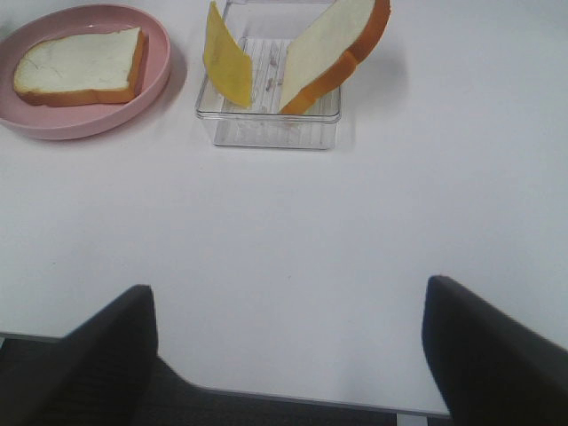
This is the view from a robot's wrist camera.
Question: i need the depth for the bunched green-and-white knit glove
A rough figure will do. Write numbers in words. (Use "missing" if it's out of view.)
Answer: missing

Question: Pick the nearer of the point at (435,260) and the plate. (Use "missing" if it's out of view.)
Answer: The point at (435,260).

